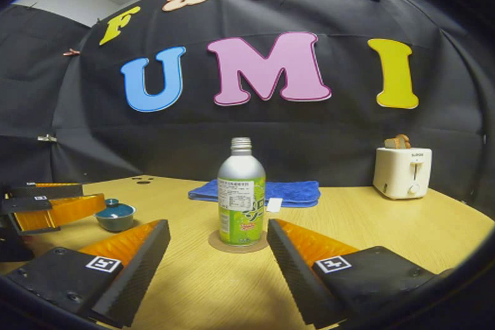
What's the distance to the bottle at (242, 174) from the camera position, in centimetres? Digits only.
25.2
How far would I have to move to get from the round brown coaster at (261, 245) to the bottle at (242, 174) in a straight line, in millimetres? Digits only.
134
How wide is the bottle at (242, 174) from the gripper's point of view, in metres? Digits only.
0.063
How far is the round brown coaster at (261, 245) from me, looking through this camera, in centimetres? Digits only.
26.7
